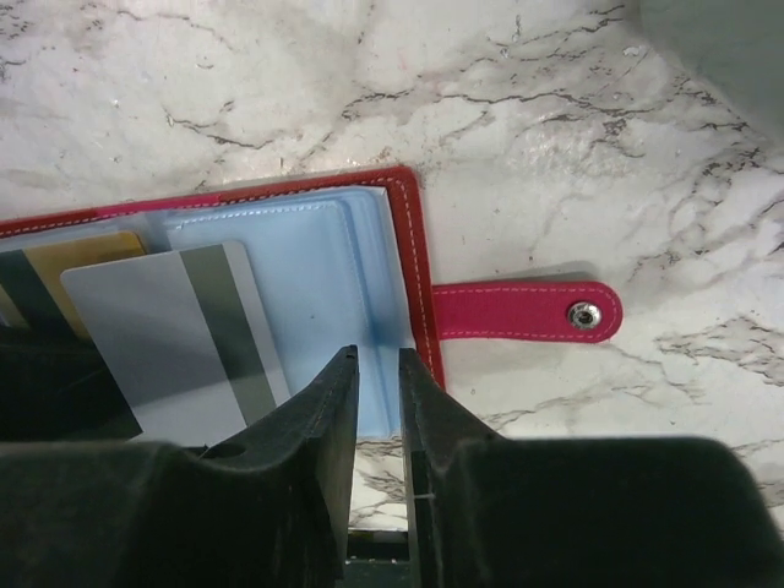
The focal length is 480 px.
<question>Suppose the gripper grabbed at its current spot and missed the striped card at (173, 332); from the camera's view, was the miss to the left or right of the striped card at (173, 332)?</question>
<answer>Right.</answer>
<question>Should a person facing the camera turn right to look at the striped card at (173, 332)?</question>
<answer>Yes.</answer>
